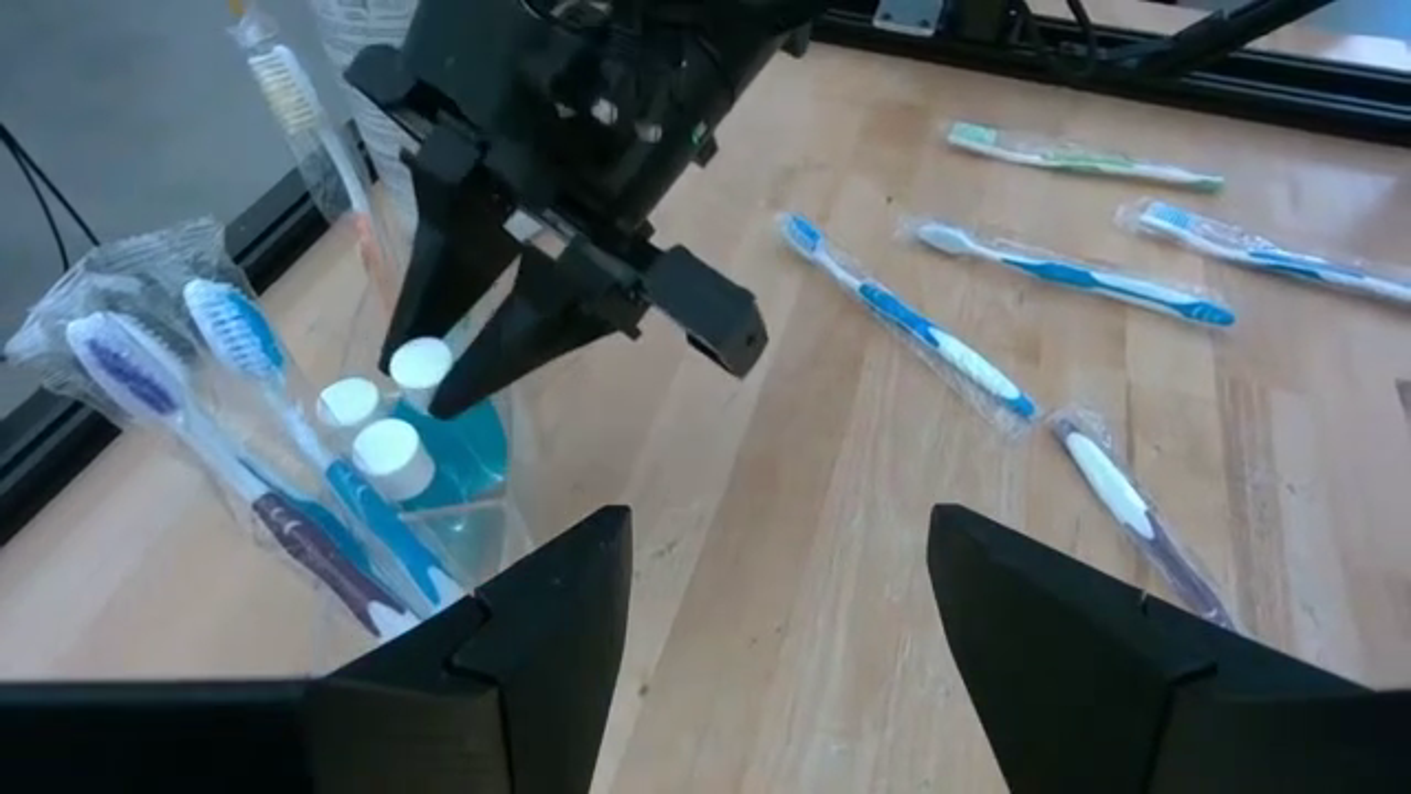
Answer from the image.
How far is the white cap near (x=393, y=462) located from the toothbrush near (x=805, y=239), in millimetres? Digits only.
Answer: 287
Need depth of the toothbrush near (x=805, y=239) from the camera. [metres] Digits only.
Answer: 0.440
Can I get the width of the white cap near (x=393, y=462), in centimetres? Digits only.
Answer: 2.0
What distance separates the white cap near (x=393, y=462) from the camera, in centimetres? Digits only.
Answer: 23.8
